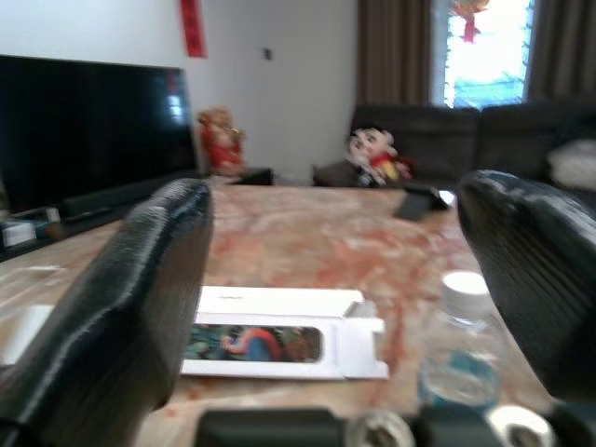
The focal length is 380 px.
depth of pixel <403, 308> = 46.5 centimeters
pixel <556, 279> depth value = 6.5 centimeters
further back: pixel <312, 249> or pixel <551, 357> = pixel <312, 249>
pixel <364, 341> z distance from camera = 37.2 centimeters
